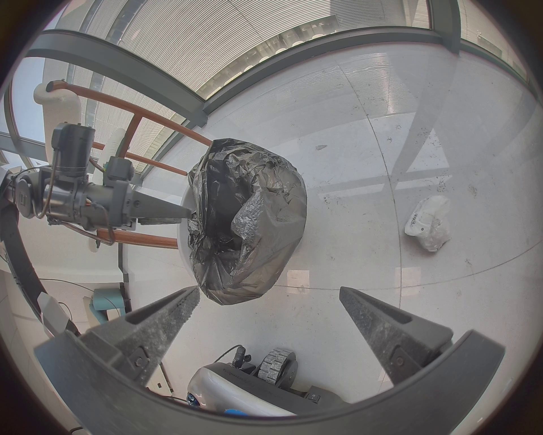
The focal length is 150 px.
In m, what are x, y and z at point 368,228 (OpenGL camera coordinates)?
(0.235, -0.023, -0.312)

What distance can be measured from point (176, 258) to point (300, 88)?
3.330 feet

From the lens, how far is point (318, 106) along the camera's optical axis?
0.423 m

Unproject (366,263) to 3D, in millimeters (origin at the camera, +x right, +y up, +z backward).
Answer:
(227, -104, -300)

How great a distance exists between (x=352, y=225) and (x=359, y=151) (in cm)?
20.9

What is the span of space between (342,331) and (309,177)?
1.392 feet

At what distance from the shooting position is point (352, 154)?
1.167 feet

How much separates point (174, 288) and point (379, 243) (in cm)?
97.6

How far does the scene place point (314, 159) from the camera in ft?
1.346

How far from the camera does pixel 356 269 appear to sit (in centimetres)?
30.9

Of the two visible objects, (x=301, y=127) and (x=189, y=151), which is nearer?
(x=301, y=127)

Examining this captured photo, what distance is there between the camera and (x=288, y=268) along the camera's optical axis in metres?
0.395

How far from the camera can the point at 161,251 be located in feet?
2.756

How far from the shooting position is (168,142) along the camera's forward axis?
1056mm

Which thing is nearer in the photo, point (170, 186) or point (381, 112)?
point (381, 112)

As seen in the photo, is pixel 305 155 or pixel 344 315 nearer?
pixel 344 315

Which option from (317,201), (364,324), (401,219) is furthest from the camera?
(317,201)

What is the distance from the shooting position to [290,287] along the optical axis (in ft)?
1.252

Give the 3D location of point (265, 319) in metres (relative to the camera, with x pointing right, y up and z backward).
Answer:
(-0.014, -0.307, -0.398)

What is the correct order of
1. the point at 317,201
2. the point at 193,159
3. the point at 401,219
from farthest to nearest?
the point at 193,159 > the point at 317,201 > the point at 401,219

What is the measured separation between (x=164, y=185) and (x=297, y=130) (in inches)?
43.01

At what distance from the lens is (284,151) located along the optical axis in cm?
46.5

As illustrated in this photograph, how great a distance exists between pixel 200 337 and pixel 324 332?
0.588 meters
